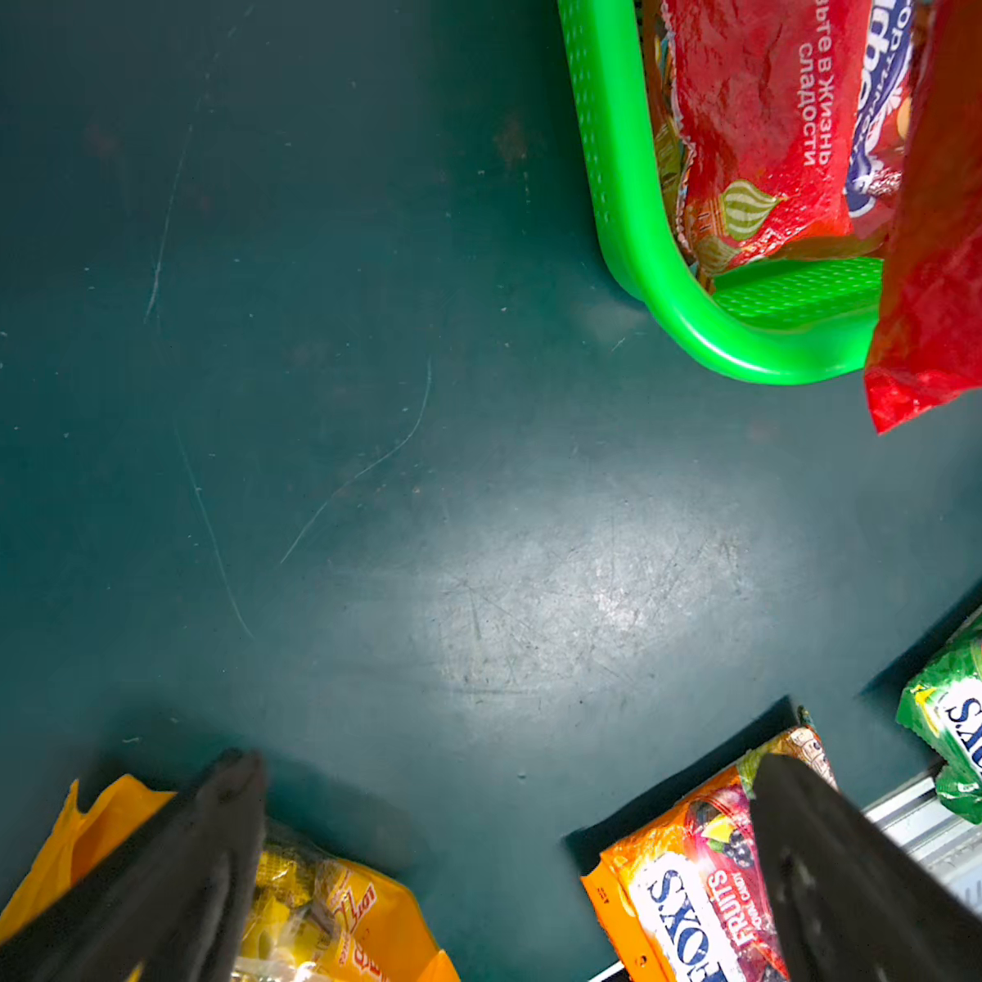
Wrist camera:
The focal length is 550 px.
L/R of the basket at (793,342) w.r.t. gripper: Right
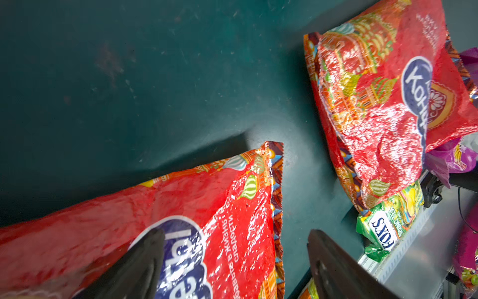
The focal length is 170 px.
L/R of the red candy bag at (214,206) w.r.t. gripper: Left
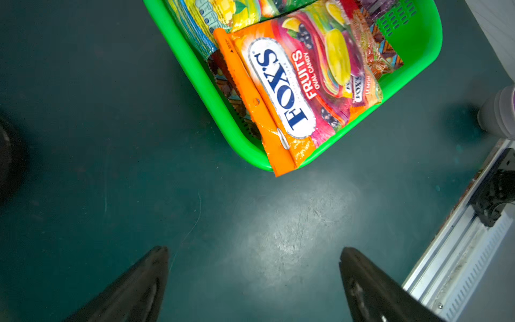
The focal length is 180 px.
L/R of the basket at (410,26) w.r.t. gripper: Right
